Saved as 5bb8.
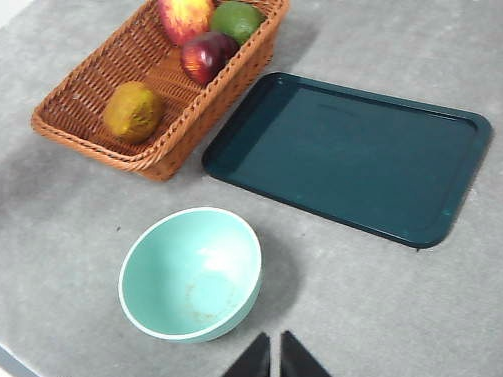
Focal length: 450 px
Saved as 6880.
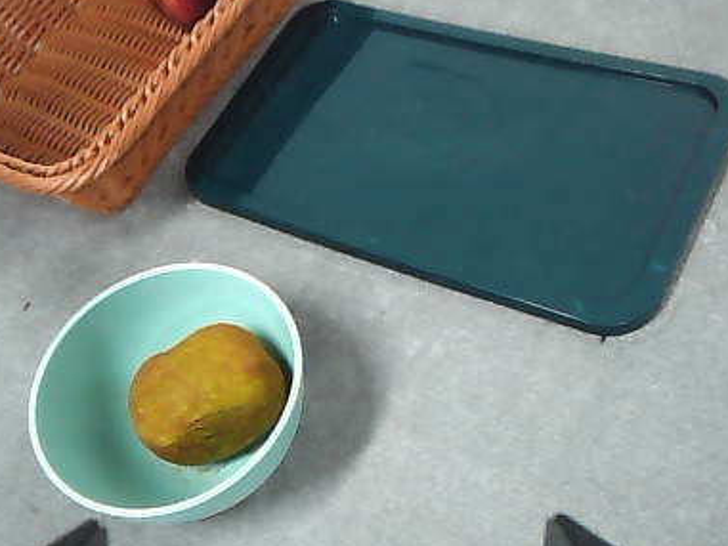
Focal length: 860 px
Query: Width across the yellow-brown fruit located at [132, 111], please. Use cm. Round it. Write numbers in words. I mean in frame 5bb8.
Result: six centimetres
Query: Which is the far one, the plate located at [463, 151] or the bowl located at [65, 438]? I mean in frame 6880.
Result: the plate
